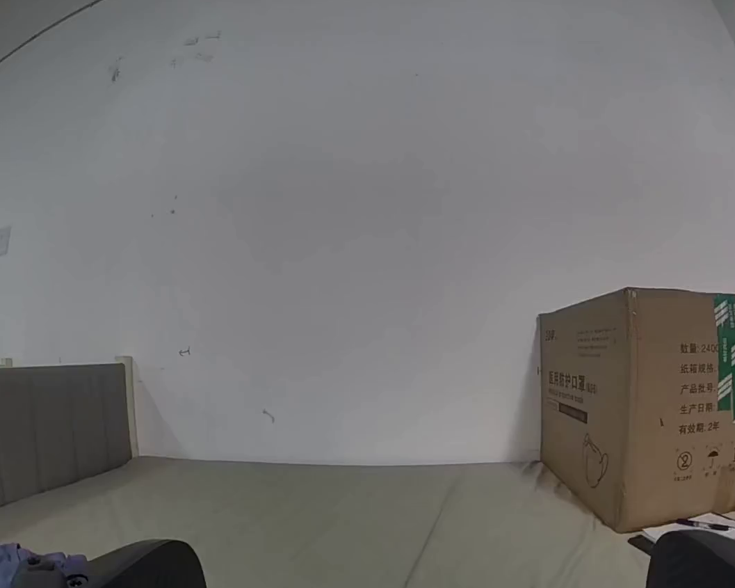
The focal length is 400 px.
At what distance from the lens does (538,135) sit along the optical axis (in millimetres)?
1335

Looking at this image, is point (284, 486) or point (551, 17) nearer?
point (284, 486)

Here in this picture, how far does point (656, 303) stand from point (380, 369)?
86.9 cm

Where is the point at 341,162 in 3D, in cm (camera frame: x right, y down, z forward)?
(-10.3, -48.0, 140.8)

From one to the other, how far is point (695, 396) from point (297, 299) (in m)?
1.188

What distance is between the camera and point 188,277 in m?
1.418

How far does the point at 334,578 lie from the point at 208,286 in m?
1.130

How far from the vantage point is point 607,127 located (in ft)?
4.284

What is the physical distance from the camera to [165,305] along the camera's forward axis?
4.641 feet

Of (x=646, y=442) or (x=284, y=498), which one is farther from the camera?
(x=284, y=498)

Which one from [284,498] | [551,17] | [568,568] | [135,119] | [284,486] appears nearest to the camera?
[568,568]

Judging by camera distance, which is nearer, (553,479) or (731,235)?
(553,479)

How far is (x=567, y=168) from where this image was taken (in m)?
1.302

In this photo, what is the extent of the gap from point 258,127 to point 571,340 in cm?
135.9

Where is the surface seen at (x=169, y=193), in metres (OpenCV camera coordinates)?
(-0.811, -0.425, 1.486)

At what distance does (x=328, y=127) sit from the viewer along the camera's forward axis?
143.8cm

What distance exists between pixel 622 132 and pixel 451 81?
2.320 ft

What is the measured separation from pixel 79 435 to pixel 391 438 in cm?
105.7

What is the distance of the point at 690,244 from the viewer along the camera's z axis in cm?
119.5

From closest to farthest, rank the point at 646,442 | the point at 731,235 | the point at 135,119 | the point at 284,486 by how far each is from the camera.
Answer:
the point at 646,442 < the point at 284,486 < the point at 731,235 < the point at 135,119

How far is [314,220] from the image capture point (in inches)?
54.58

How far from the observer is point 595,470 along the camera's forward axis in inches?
28.52

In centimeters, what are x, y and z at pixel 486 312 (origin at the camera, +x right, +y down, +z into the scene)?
(39.2, 5.5, 126.8)
